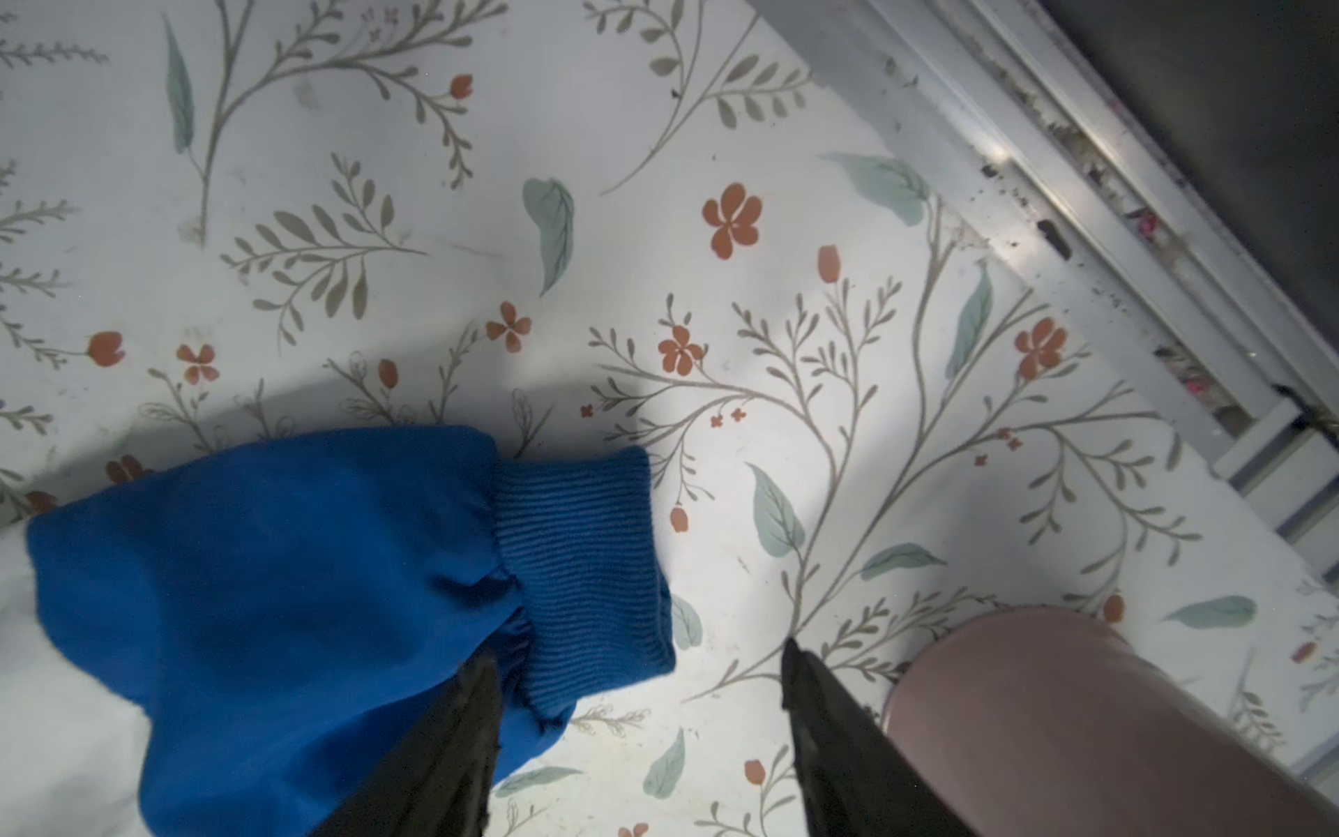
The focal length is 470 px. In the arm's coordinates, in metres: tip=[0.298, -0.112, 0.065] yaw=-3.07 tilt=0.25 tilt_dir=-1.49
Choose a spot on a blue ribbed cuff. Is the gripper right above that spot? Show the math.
Blue ribbed cuff: pixel (580, 566)
Spot straight below the gripper: (655, 595)
Offset right in the picture ≈ -0.020 m
Offset up in the picture ≈ 0.007 m
Picture right, in the arm's axes = (cos(yaw), sin(yaw)) = (cos(-3.07), sin(-3.07)) = (-0.997, -0.072)
Picture up, in the arm's axes = (-sin(yaw), cos(yaw)) = (0.072, -0.997)
Move = offset right × picture right + offset up × picture up = -0.020 × (-0.997, -0.072) + 0.007 × (0.072, -0.997) = (0.020, -0.006) m
Goal = tip + move = (0.298, -0.112) + (0.020, -0.006) = (0.318, -0.118) m
Distance to move = √(0.020² + (-0.006)²) = 0.021 m
Lined up (within 0.02 m)? 0.021 ≥ 0.02, so no
